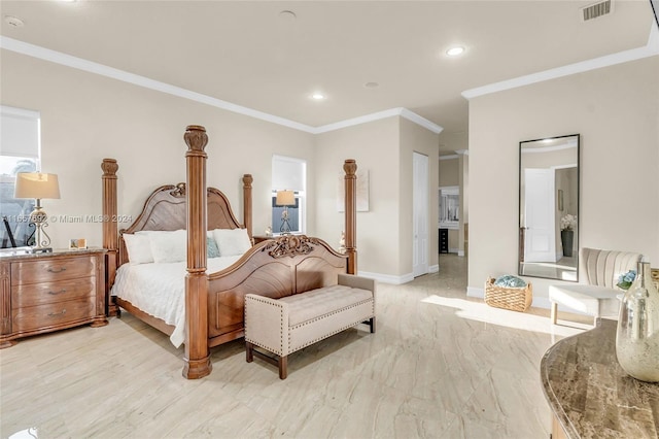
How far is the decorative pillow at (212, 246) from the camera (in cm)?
441.8
